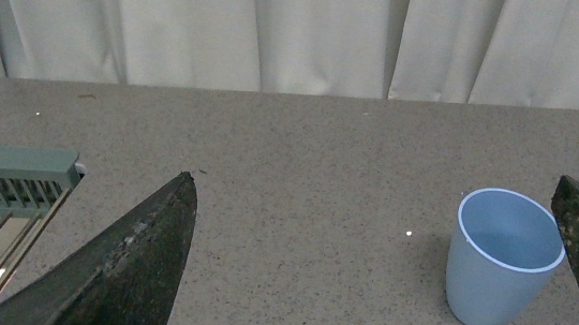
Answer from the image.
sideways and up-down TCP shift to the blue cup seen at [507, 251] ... 5.7 inches right, 9.0 inches down
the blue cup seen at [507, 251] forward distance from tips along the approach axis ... 7.3 inches
